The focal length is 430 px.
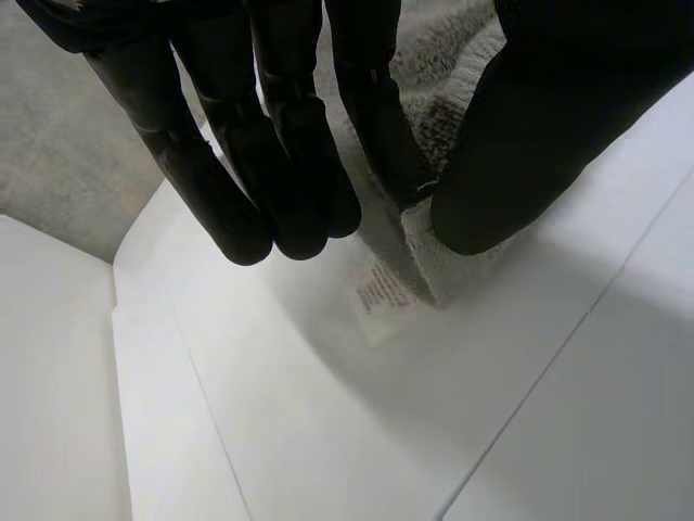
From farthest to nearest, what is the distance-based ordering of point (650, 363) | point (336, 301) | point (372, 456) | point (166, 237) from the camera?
point (166, 237)
point (336, 301)
point (372, 456)
point (650, 363)

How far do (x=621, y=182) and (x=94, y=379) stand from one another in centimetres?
34.8

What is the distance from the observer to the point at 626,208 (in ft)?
0.408

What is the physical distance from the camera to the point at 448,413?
132 mm

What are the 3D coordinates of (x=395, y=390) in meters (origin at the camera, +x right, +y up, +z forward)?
(0.017, -0.044, 0.149)

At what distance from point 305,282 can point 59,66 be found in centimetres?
44.4

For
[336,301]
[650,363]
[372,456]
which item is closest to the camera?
[650,363]

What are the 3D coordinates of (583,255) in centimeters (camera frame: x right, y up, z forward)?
(7.0, 0.3, 12.6)

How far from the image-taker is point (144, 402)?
0.909 ft

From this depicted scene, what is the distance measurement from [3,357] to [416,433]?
0.945ft

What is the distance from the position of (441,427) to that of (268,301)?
130 mm

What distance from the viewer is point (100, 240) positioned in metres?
0.544

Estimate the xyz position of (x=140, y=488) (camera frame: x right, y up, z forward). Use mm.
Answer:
(-115, -124, 233)

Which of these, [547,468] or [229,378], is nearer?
[547,468]

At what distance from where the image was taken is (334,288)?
7.85 inches

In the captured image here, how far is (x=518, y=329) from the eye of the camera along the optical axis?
0.424 ft

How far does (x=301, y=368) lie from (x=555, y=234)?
0.379 ft

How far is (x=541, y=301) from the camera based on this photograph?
5.06 inches

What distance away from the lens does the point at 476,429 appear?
12.3 centimetres

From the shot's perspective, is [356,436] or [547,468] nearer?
[547,468]

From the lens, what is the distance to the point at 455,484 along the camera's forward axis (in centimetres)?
12.0

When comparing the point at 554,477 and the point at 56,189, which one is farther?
the point at 56,189

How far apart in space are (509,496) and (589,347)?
4.5 centimetres
